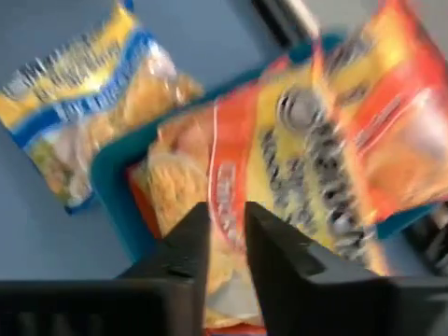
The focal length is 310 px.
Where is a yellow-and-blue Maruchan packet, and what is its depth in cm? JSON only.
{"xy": [89, 91], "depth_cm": 20.9}
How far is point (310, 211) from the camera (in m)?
0.14
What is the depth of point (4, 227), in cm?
21.9
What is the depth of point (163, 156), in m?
0.17
